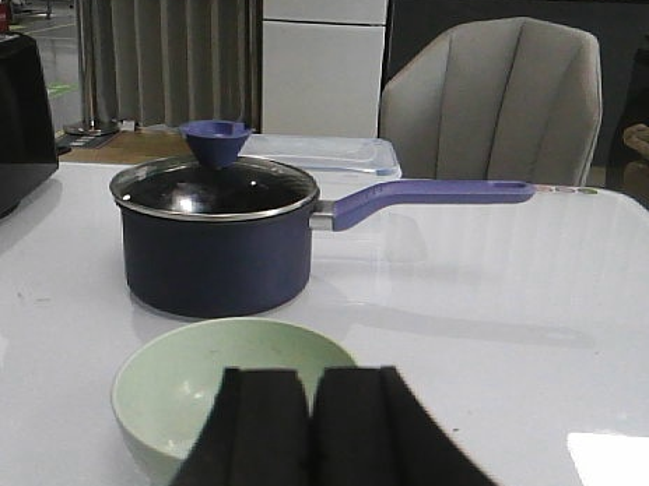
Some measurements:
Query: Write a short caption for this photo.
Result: Lidded saucepan and pale green bowl
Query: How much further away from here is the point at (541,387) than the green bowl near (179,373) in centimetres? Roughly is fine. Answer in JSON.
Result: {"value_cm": 7}
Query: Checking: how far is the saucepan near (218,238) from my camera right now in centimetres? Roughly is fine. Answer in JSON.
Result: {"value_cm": 51}
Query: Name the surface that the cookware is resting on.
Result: A glossy white tabletop
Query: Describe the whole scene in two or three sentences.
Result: A dark blue saucepan with a glass lid and a purple-blue handle sits on a shiny white table, with a pale green bowl in front of it. Dark gripper fingers reach in from the bottom edge. Behind the table are a beige upholstered chair, a white cabinet or appliance, and a grey pleated curtain or panel.
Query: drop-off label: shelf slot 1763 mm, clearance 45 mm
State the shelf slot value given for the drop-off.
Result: The shelf slot value is 1763 mm.
